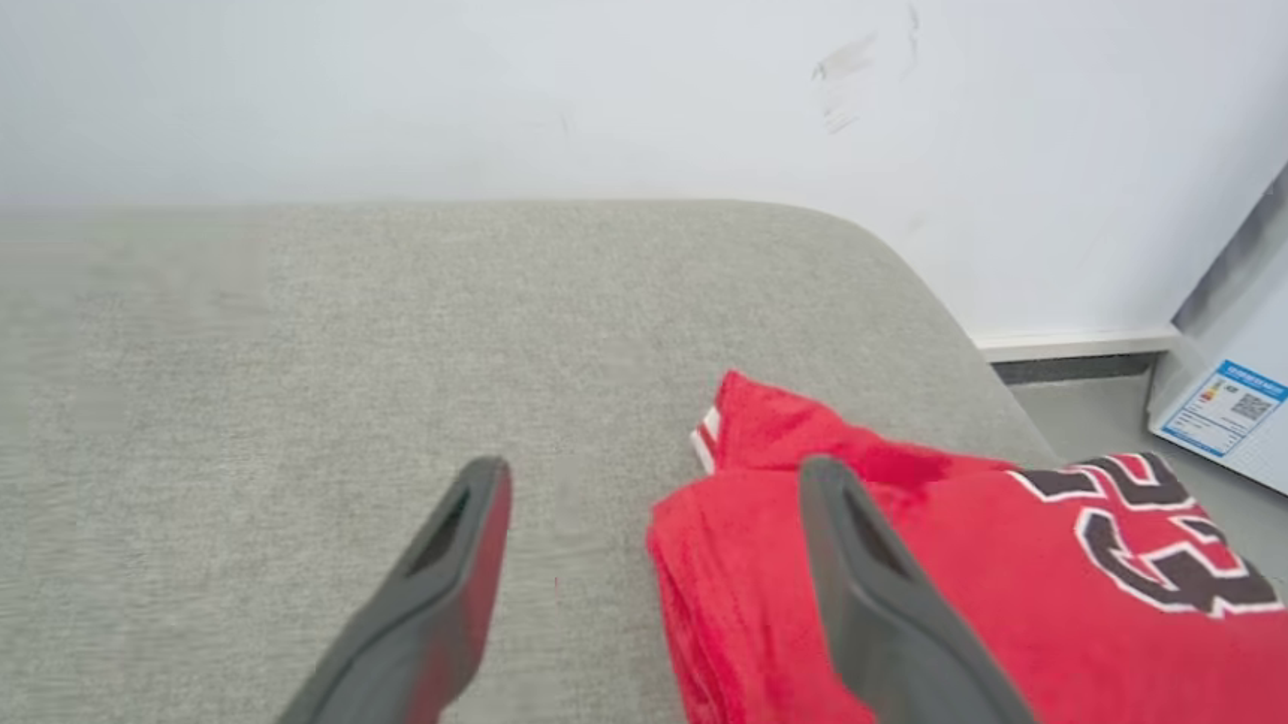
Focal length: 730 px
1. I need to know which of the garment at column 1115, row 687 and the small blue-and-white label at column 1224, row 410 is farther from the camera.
small blue-and-white label
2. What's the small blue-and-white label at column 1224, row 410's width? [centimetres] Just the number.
10.5
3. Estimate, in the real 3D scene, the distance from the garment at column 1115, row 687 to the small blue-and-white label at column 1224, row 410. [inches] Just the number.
29.7
